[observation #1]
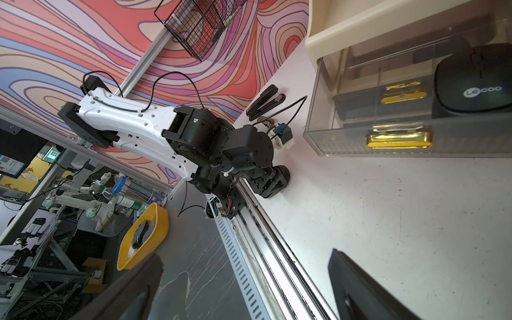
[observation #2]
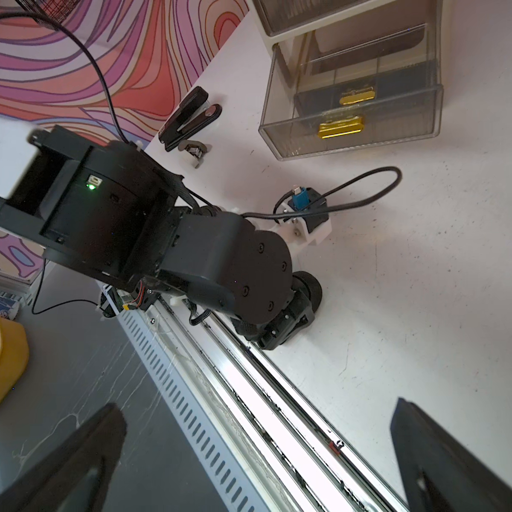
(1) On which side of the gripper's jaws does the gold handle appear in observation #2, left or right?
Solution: right
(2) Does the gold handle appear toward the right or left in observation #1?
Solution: right
